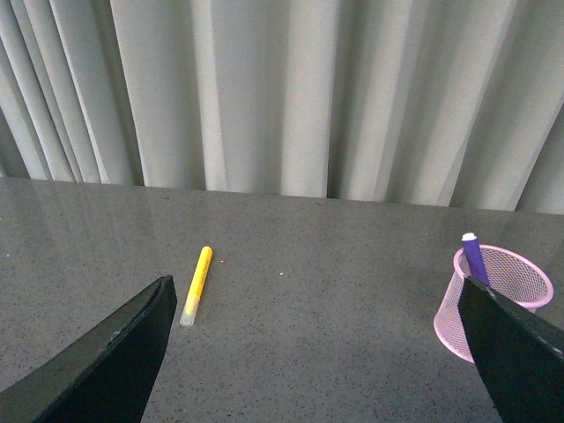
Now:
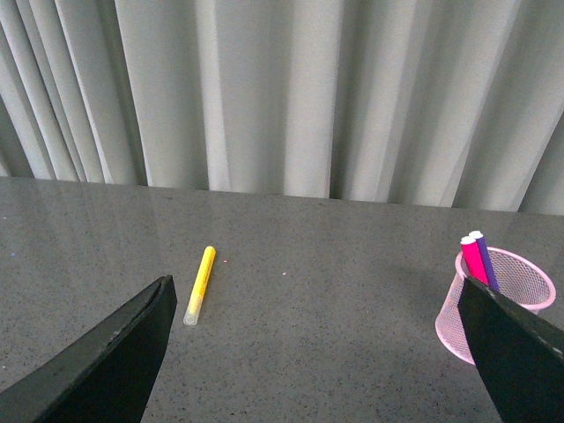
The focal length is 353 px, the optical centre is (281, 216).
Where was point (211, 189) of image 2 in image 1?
[208, 188]
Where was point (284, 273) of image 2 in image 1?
[281, 273]
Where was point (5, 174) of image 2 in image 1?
[1, 175]
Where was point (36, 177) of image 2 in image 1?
[32, 178]
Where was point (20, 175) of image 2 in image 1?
[16, 176]
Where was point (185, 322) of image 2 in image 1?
[181, 322]
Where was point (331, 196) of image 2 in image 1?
[329, 196]
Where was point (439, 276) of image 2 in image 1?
[436, 275]
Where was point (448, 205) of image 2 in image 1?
[446, 204]
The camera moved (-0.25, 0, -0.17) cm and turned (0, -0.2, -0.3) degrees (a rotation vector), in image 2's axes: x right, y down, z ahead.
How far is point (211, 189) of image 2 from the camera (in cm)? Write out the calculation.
Match in image 1: (208, 188)
Lens distortion: small
Without the rotation = (208, 188) rotated by (0, 0.2, 0.3) degrees = (209, 188)
Shift in x = 209 - 211 = -2 px, too small to triangulate
Estimated depth ≈ 68.9 cm
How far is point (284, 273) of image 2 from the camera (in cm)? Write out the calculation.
Match in image 1: (281, 273)
Lens distortion: small
Without the rotation = (281, 273) rotated by (0, 0.2, 0.3) degrees = (282, 273)
Shift in x = 282 - 284 = -2 px, too small to triangulate
Estimated depth ≈ 48.3 cm
